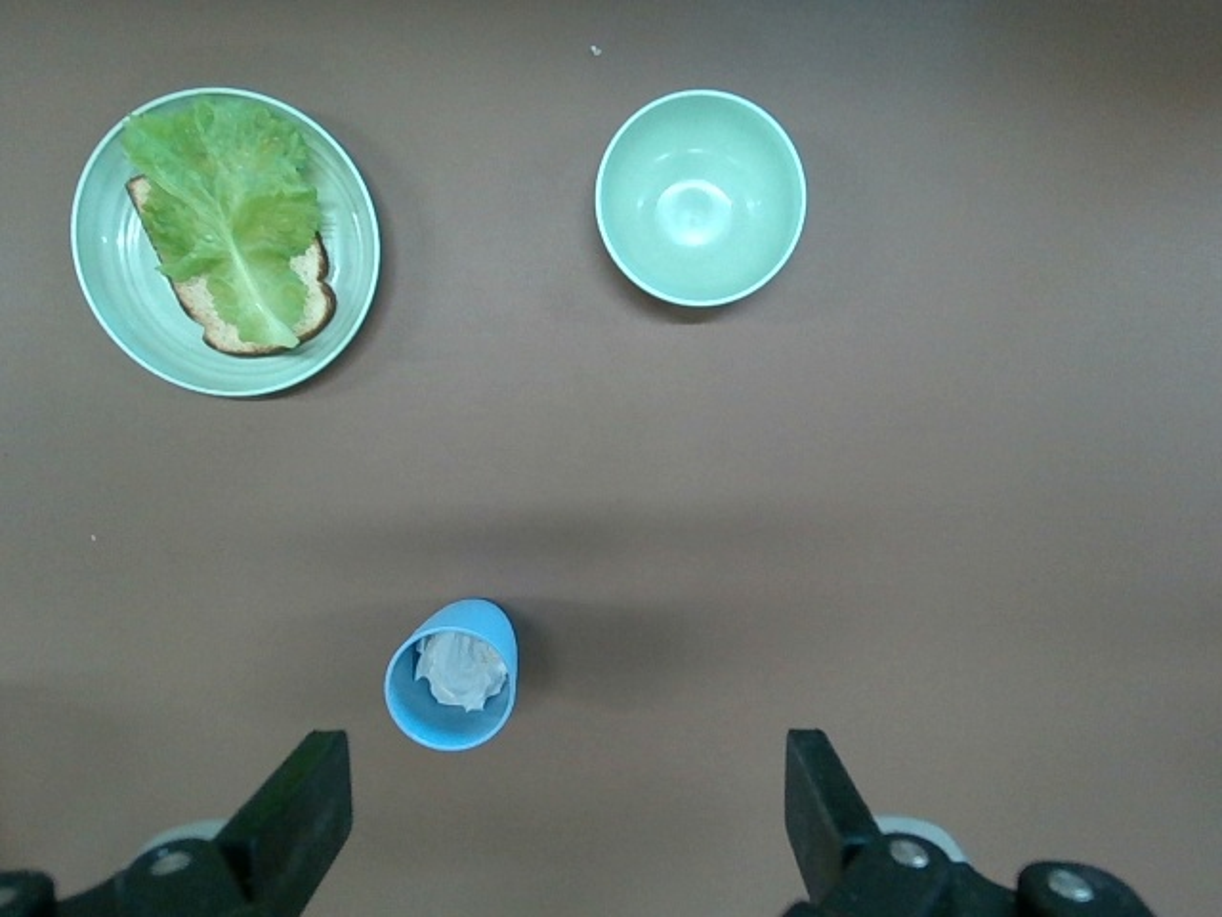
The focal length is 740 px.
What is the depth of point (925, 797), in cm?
58.3
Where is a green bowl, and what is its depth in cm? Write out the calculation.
Pixel: (701, 182)
Endpoints: (700, 90), (700, 306)
Span in pixels = 306 - 90 = 216 px
Actual span ~ 13.6 cm
Depth = focal length * actual span / span in pixels = 740 * 13.6 / 216 = 46.6 cm
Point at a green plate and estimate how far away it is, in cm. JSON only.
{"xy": [134, 304], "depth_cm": 49.9}
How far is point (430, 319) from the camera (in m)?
0.523
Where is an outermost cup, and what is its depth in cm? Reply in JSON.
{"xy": [443, 726], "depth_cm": 47.8}
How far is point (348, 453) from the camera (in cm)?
53.1
